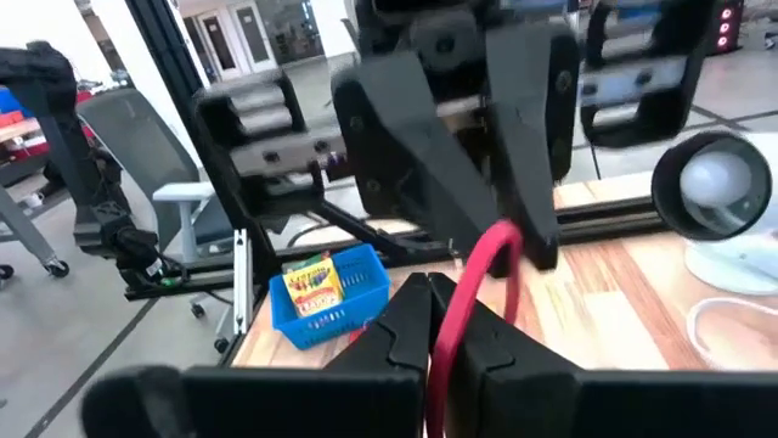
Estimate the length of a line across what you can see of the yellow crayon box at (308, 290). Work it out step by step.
Real span ~ 6.7 cm
Endpoints: (291, 297), (339, 279)
Span in the image = sqrt((339 - 291)**2 + (297 - 279)**2) = 51 px
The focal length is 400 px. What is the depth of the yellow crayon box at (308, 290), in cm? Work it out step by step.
Distance = focal length * real span / span in the image = 400 * 6.7 / 51 = 52.5 cm
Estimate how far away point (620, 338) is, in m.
0.418
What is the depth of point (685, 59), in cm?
14.2
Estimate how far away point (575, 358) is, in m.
0.410
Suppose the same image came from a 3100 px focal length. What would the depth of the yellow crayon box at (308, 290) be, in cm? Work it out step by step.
Distance = focal length * real span / span in the image = 3100 * 6.7 / 51 = 407.3 cm
